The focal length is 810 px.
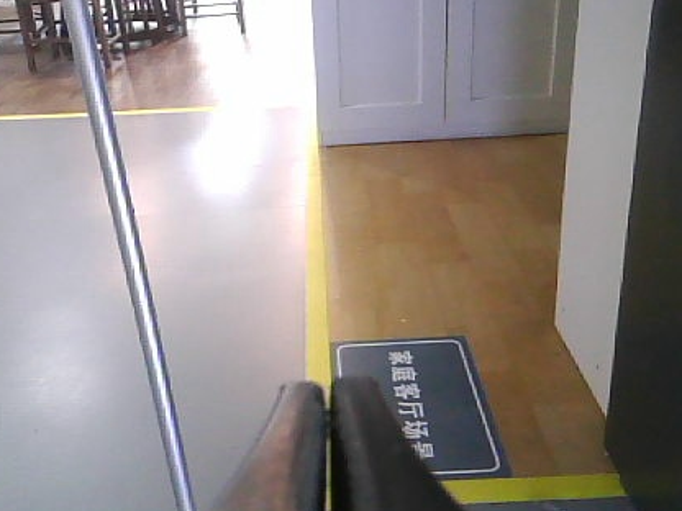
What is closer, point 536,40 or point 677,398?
point 677,398

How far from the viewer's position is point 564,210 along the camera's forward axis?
172.9cm

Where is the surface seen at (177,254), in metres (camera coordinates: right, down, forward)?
(-0.468, -0.003, 2.316)

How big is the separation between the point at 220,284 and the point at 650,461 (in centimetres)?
120.9

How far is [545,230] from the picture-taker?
231.6 cm

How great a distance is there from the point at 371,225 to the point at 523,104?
0.98 meters

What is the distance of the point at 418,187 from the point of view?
8.675 ft

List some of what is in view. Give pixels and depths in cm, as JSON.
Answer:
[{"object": "dark floor sign", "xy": [420, 402], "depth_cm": 165.3}]

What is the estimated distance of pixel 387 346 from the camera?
1836 millimetres

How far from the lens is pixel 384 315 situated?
76.90 inches

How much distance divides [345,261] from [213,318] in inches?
16.47

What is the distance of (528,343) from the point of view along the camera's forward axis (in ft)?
5.96

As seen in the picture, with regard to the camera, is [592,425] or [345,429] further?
[592,425]

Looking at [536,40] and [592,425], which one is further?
[536,40]

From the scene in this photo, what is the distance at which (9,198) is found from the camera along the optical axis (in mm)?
2774

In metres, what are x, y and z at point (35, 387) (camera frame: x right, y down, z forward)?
(-0.667, 0.287, 1.782)

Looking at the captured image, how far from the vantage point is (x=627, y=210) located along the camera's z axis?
1379mm

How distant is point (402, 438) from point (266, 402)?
1.62 meters
